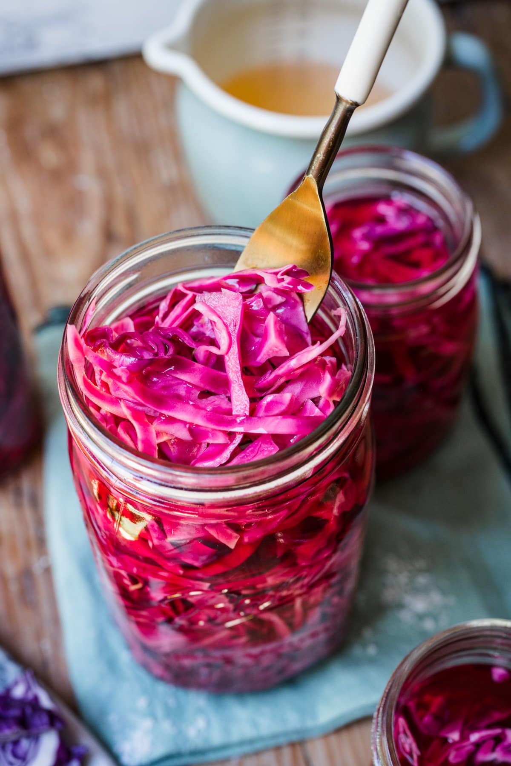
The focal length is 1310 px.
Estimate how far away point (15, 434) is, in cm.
52.0
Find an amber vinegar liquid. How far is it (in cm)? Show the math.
Location: (291, 88)
Edges: (221, 84), (388, 92)
Size in the image = √((388 - 221)² + (92 - 84)²) = 167 px
Actual size ≈ 7.6 cm
Distance from the camera = focal length · actual size / size in the image = 1310 · 7.6 / 167 = 59.6 cm
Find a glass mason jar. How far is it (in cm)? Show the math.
Location: (223, 522)
Edges: (177, 231), (257, 687)
Size in the image = √((257 - 177)² + (687 - 231)²) = 463 px
Actual size ≈ 14.1 cm
Distance from the camera = focal length · actual size / size in the image = 1310 · 14.1 / 463 = 39.9 cm
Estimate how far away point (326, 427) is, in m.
0.360
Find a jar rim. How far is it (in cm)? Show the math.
Location: (223, 472)
Edges: (60, 355), (370, 380)
Size in the image = √((370 - 60)² + (380 - 355)²) = 311 px
Actual size ≈ 8.9 cm
Distance from the camera = focal length · actual size / size in the image = 1310 · 8.9 / 311 = 37.5 cm
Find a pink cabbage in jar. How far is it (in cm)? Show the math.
Location: (208, 420)
Edges: (208, 279), (239, 689)
Size in the image = √((239 - 208)² + (689 - 279)²) = 411 px
Actual size ≈ 12.2 cm
Distance from the camera = focal length · actual size / size in the image = 1310 · 12.2 / 411 = 38.9 cm
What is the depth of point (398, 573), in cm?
50.0
